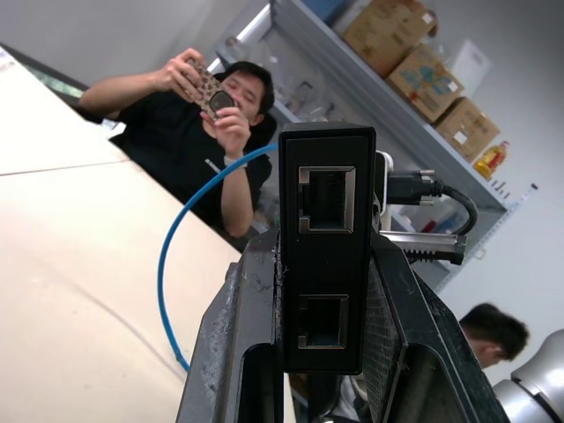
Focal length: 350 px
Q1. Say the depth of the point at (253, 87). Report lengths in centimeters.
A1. The point at (253, 87) has a depth from the camera of 106.0 cm.

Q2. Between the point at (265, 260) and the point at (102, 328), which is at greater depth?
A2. Ranking the point at (265, 260) and the point at (102, 328) by depth, the farther comes out as the point at (102, 328).

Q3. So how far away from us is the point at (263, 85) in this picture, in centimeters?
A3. The depth of the point at (263, 85) is 107.9 cm.

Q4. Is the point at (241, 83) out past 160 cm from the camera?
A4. No.

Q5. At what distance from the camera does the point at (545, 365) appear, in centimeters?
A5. The z-distance from the camera to the point at (545, 365) is 29.8 cm.

